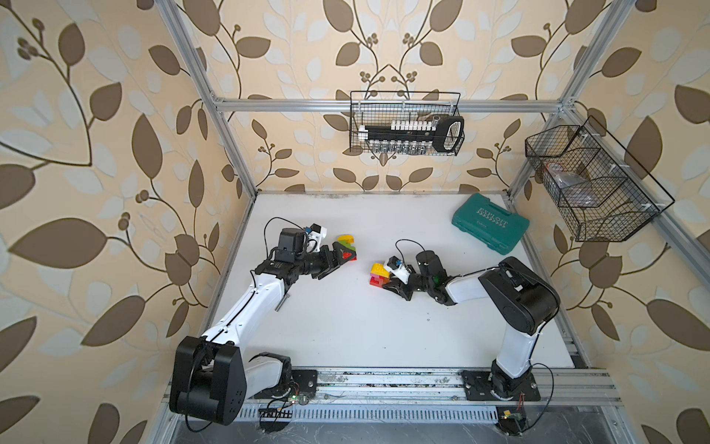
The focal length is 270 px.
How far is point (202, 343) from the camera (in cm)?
42.3
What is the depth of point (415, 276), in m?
0.848
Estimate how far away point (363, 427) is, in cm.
70.0
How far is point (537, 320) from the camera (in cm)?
49.4
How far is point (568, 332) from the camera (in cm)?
89.4
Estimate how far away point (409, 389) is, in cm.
75.0
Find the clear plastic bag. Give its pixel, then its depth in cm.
(562, 178), 73.9 cm
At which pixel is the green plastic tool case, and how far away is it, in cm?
(500, 229), 105.0 cm
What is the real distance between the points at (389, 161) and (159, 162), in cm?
77.5
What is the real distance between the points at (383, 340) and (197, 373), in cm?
53.8
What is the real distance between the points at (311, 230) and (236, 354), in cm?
40.5
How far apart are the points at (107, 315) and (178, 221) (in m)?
0.293
